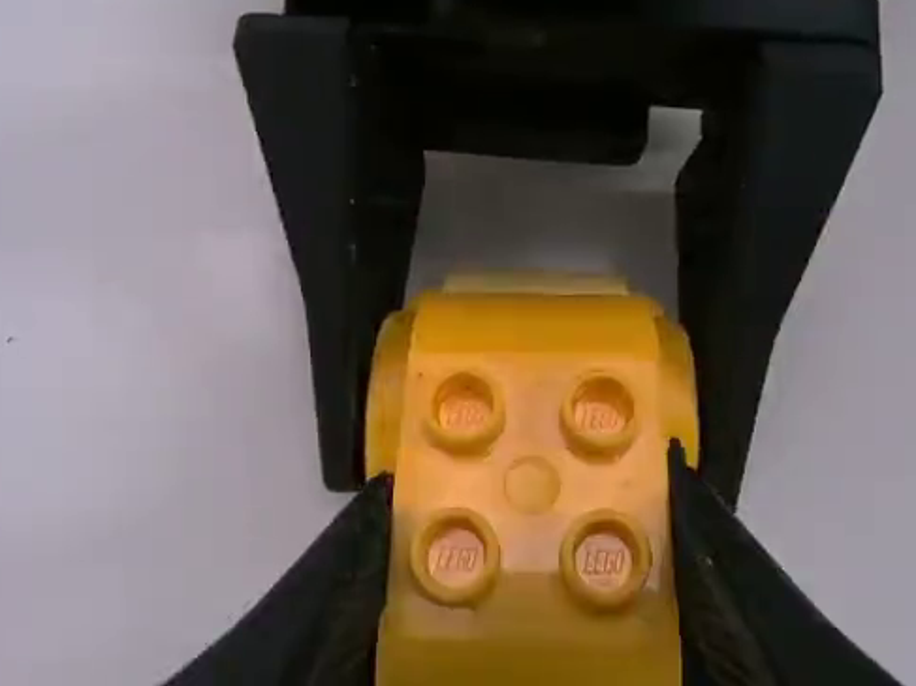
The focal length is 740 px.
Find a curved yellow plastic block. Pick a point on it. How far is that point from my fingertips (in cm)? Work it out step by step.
Where the fingertips would meet: pixel (533, 510), depth ≈ 9.5 cm
Curved yellow plastic block: pixel (523, 410), depth ≈ 8.8 cm
Forward = object depth - fingertip depth = 8.8 - 9.5 = -0.7 cm
Right of the fingertips ≈ -0.1 cm
Down from the fingertips ≈ -1.5 cm
Distance = sqrt(forward^2 + right^2 + down^2) = sqrt((-0.7)^2 + (-0.1)^2 + (-1.5)^2) = 1.7 cm
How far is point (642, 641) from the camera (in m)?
0.077
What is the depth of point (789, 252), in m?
0.112
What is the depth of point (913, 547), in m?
0.140
